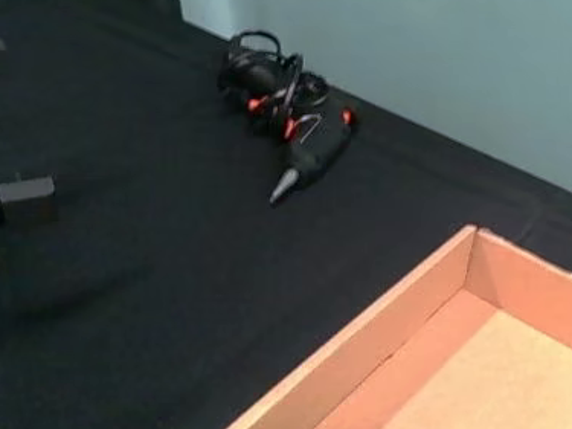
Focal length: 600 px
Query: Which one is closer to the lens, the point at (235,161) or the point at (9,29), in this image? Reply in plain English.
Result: Comparing the point at (235,161) and the point at (9,29), the smaller distance from the camera belongs to the point at (235,161).
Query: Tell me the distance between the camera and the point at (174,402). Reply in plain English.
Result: The distance between the lens and the point at (174,402) is 26.4 cm.
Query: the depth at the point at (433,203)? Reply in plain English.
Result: The distance from the camera to the point at (433,203) comes out to 38.1 cm.
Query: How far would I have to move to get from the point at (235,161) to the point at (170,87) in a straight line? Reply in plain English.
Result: The distance of the point at (235,161) from the point at (170,87) is about 12.6 cm.
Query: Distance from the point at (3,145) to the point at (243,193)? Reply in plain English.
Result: In the real scene, the point at (243,193) and the point at (3,145) are separated by 17.4 cm, point to point.
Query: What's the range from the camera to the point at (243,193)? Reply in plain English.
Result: From where the picture was taken, the point at (243,193) is about 39.2 cm away.
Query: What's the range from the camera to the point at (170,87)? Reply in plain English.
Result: The z-distance from the camera to the point at (170,87) is 51.1 cm.
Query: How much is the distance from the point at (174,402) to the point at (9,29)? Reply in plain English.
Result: A straight line from the point at (174,402) to the point at (9,29) would be 47.6 cm long.
